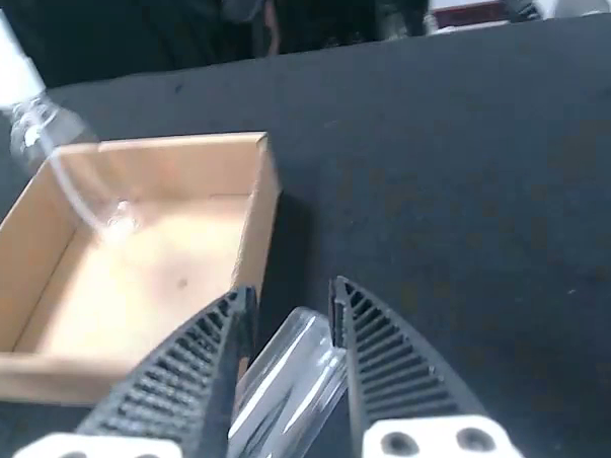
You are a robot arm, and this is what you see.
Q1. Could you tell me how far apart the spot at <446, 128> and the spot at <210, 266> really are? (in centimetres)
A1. About 18.3 cm

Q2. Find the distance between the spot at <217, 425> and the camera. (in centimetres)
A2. About 9.6 cm

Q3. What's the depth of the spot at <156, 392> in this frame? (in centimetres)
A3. About 9.0 cm

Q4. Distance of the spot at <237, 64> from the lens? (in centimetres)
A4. About 41.5 cm

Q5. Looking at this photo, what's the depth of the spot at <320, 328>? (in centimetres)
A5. About 23.3 cm

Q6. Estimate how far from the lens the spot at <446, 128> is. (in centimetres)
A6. About 31.6 cm

